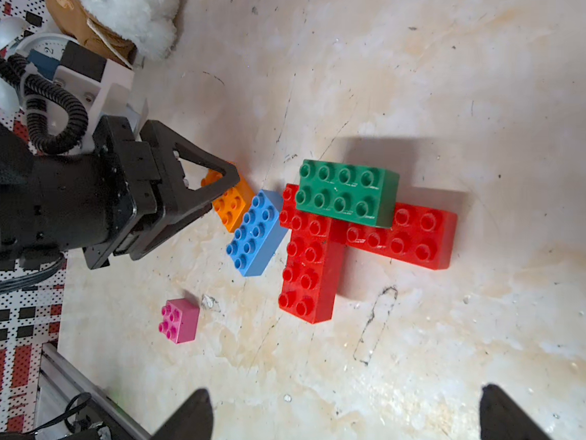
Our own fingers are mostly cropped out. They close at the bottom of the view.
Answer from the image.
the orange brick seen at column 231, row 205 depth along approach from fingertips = 21.2 cm.
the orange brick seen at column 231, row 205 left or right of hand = Left.
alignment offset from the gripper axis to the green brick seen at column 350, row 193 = Right: 0.6 cm, up: 0.8 cm.
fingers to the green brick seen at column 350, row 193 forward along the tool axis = 12.8 cm.
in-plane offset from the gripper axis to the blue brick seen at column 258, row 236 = Left: 6.5 cm, down: 4.6 cm.
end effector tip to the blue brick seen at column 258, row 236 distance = 19.2 cm.
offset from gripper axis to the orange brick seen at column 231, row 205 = Left: 9.6 cm, down: 3.9 cm.
